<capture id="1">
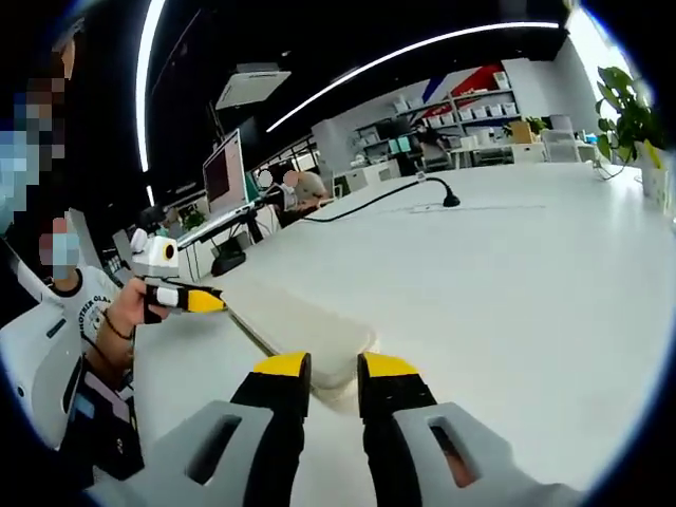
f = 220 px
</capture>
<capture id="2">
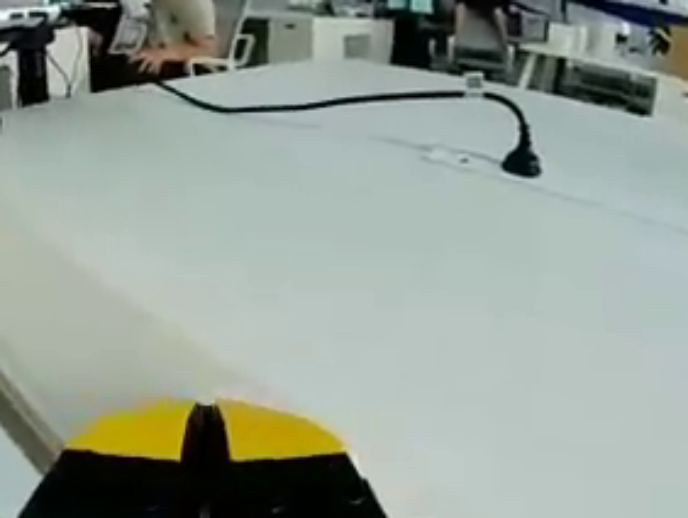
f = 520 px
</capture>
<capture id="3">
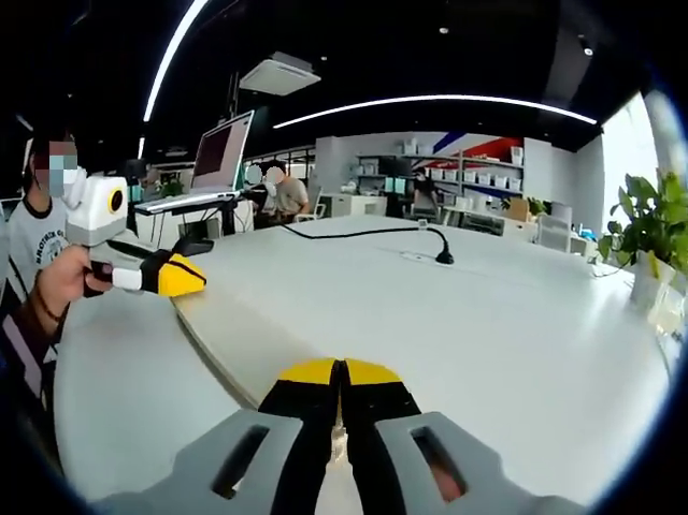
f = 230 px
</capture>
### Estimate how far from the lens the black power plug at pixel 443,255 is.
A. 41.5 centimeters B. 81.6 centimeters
A.

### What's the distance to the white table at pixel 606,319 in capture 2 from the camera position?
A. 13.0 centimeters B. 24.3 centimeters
B.

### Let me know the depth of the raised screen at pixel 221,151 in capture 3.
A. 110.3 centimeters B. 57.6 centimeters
B.

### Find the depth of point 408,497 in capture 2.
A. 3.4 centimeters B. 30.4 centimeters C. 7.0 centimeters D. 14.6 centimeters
D.

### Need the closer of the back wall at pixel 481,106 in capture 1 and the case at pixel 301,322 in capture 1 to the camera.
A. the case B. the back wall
A.

